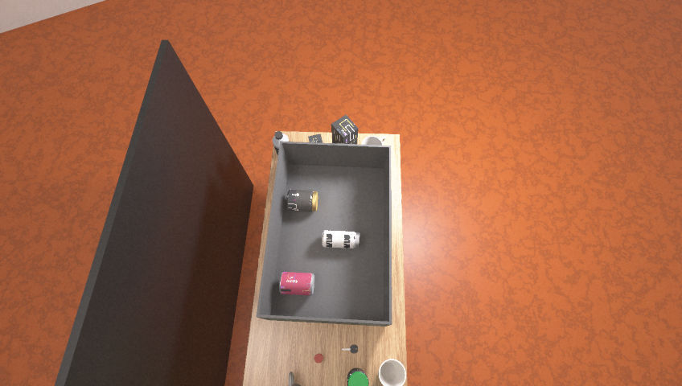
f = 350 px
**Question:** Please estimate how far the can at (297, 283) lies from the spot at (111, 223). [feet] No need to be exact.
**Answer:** 2

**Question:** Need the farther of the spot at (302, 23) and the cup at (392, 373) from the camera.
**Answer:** spot at (302, 23)

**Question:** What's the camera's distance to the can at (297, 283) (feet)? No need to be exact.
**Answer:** 4

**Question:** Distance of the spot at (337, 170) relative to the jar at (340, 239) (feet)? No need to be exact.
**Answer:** 1

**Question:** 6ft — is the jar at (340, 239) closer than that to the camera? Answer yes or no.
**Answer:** Yes.

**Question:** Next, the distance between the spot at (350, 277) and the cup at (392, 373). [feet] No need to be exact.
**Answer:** 1

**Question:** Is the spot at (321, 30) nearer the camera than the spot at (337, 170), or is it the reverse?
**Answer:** spot at (337, 170)

